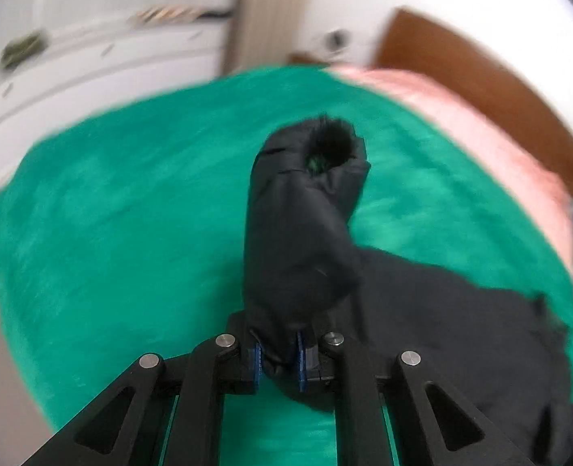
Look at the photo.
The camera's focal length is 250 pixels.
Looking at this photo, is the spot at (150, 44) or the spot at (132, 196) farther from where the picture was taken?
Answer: the spot at (150, 44)
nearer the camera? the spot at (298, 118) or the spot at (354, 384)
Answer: the spot at (354, 384)
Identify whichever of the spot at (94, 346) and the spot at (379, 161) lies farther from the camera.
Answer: the spot at (379, 161)
